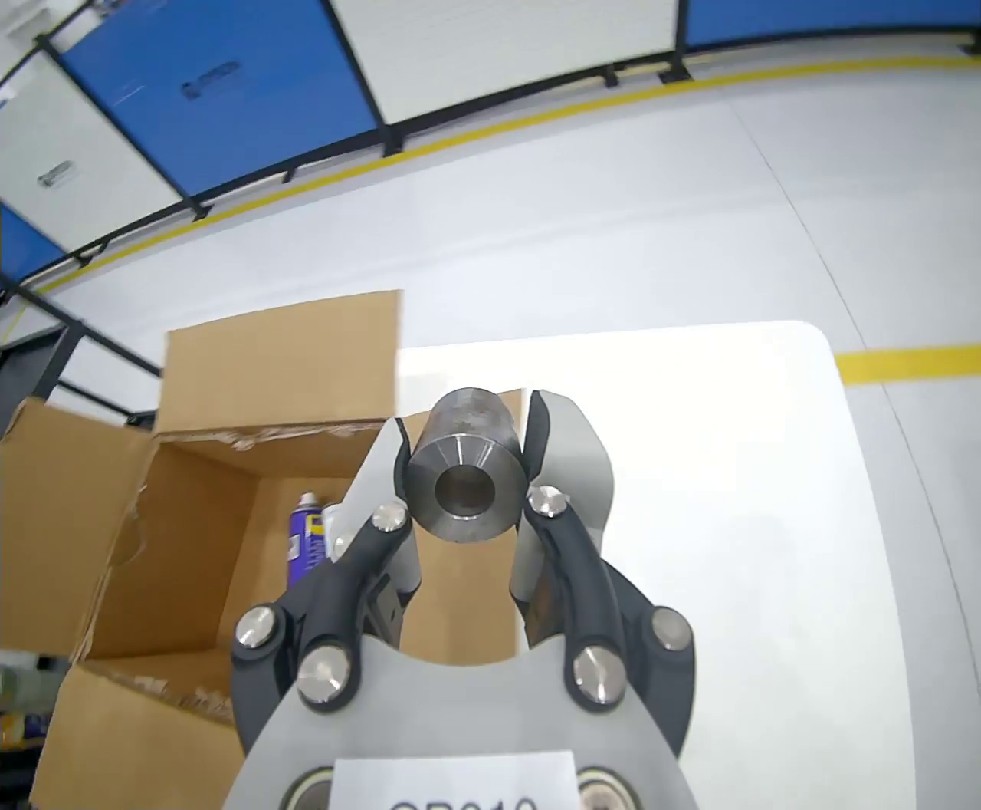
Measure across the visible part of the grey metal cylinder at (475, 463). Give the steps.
True size ≈ 3.3 cm
Endpoints: (407, 478), (520, 454)
Size in the image = √((520 - 407)² + (478 - 454)²) = 116 px
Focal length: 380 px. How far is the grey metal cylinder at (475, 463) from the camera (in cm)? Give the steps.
Depth = focal length · true size / size in the image = 380 · 3.3 / 116 = 10.8 cm
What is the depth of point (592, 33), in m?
1.59
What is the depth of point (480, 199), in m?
1.68
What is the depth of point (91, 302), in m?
2.18
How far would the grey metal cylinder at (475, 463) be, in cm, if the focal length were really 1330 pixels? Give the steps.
Depth = focal length · true size / size in the image = 1330 · 3.3 / 116 = 37.8 cm
